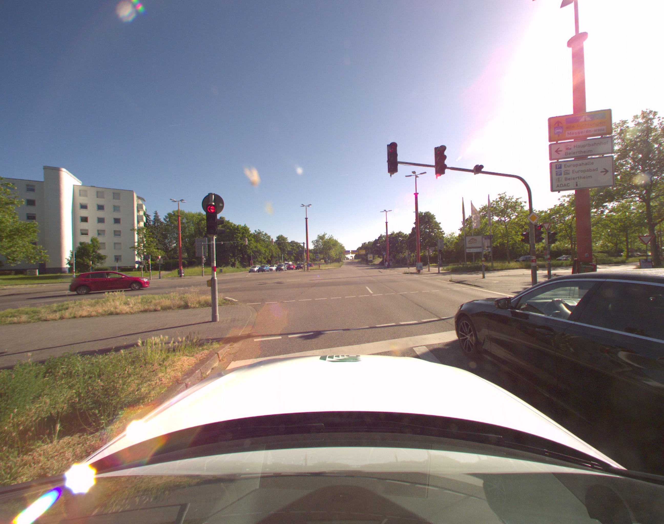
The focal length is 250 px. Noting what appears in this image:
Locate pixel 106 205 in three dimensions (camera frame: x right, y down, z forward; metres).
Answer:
(-50.67, -11.91, 54.64)

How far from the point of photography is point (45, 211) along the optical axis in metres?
47.1

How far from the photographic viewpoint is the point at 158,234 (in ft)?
259

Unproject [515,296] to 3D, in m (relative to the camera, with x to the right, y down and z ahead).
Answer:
(2.20, 0.43, 3.05)

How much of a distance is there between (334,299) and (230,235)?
59623mm

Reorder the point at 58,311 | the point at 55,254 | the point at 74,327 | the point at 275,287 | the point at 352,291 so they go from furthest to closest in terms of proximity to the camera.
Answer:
1. the point at 55,254
2. the point at 275,287
3. the point at 352,291
4. the point at 58,311
5. the point at 74,327

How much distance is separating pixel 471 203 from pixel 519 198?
6.12 meters

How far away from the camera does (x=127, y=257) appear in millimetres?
56289

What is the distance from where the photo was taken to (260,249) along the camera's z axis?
77.8 meters

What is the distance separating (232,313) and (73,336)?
3.53 metres

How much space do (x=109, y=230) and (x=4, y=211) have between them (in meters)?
16.9

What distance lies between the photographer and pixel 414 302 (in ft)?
30.3

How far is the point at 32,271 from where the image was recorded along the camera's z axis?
4276 cm

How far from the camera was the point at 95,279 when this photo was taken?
16.3m

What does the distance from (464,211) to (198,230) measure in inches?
2962

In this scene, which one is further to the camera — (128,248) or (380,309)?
(128,248)

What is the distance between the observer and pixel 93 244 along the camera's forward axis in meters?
45.0

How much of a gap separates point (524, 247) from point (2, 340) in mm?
79066

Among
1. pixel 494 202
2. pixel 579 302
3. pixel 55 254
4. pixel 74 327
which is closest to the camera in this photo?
pixel 579 302

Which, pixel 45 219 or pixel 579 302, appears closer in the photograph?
pixel 579 302

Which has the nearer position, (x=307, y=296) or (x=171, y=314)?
(x=171, y=314)

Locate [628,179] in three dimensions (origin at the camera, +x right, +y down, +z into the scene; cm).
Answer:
(2581, -708, 2201)

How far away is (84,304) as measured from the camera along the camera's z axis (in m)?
9.26
